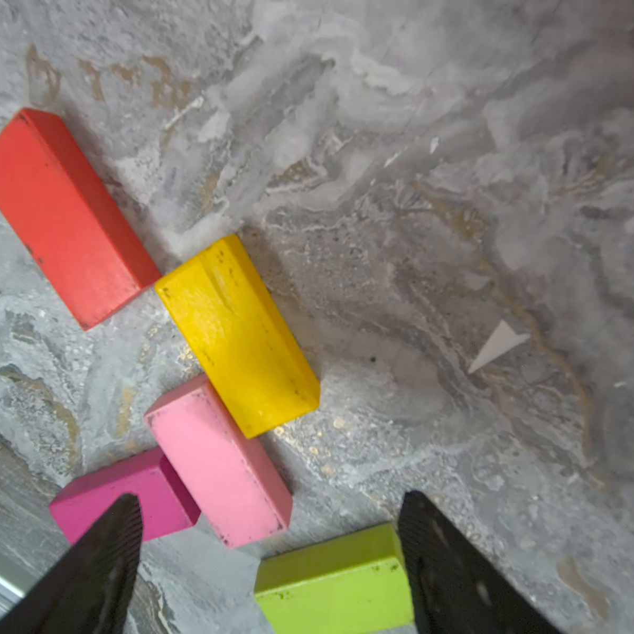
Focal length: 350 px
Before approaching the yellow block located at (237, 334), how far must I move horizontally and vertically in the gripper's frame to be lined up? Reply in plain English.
To line the gripper up with the yellow block located at (237, 334) in its own frame, it should move 1.2 cm left and 3.2 cm up.
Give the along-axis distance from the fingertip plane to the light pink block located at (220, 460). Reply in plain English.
For the fingertips to be even with the light pink block located at (220, 460), the arm must advance 2.9 cm.
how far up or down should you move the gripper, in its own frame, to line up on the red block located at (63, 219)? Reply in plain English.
In the tool frame, the vertical correction needed to align with the red block located at (63, 219) is 6.2 cm up.
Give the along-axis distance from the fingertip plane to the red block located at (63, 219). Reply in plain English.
For the fingertips to be even with the red block located at (63, 219), the arm must advance 5.0 cm.
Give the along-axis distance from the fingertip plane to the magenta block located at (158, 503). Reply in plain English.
For the fingertips to be even with the magenta block located at (158, 503), the arm must advance 2.9 cm.
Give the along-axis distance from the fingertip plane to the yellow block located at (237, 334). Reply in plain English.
For the fingertips to be even with the yellow block located at (237, 334), the arm must advance 3.6 cm.
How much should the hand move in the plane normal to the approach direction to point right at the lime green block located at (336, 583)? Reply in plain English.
The in-plane displacement from the gripper axis to the lime green block located at (336, 583) amounts to 2.3 cm right and 5.5 cm down.
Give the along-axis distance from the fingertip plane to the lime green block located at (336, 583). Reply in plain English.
For the fingertips to be even with the lime green block located at (336, 583), the arm must advance 1.4 cm.
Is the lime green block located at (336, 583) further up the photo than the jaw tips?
No.
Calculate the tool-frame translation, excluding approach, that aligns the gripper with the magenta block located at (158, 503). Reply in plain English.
In the gripper's own frame, pointing the fingers straight at the magenta block located at (158, 503) calls for a shift of 4.5 cm left and 3.5 cm down.
